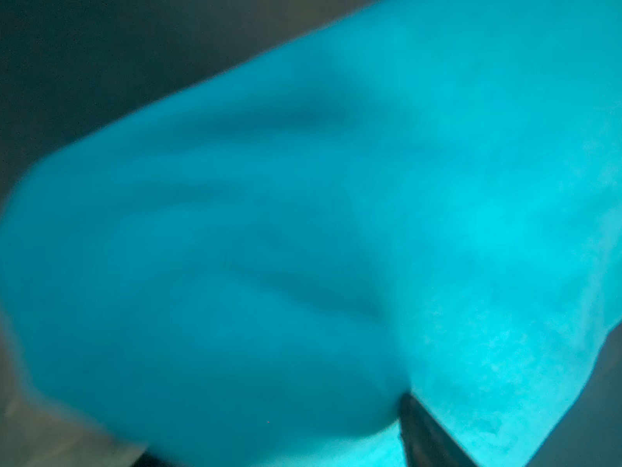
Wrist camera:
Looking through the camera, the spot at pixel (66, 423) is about 3.0 in away.
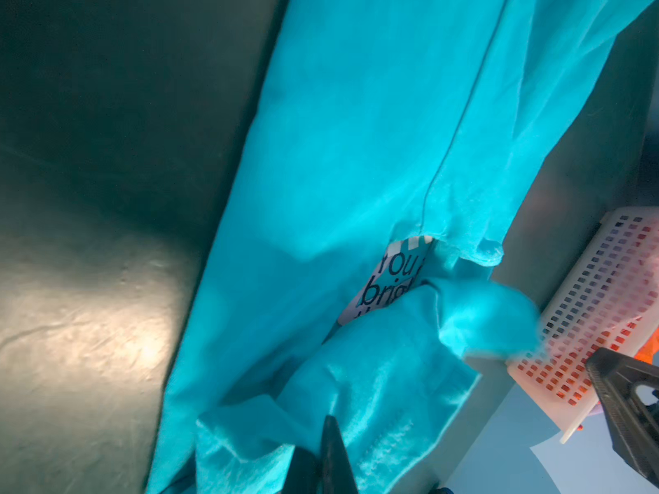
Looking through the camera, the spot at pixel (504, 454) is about 22.3 in away.
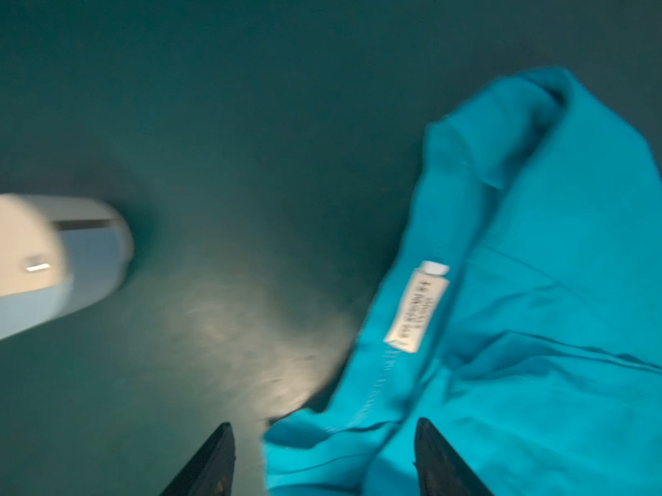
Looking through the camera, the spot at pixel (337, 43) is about 5.1 in away.
